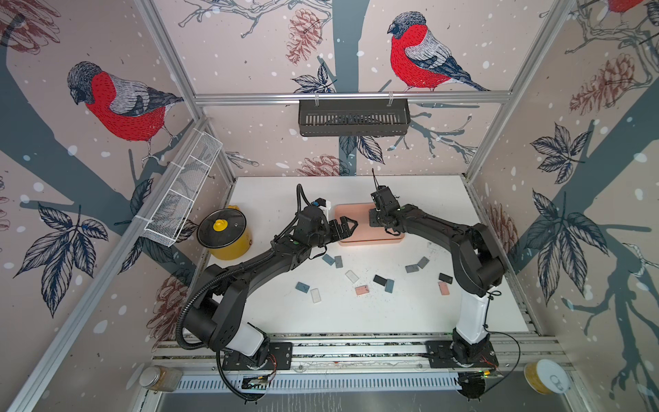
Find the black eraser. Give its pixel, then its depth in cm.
(378, 279), 90.1 cm
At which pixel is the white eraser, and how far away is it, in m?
(354, 278), 0.901 m
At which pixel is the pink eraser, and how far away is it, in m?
(363, 289), 0.870 m
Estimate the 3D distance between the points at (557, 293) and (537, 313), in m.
0.148
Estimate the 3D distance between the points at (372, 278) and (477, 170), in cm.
76.0
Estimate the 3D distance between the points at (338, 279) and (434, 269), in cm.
36.4
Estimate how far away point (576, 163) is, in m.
0.665
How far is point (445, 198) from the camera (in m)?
1.152
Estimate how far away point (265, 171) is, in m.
1.248
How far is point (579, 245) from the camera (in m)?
0.673
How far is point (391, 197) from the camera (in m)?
0.777
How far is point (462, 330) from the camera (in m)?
0.643
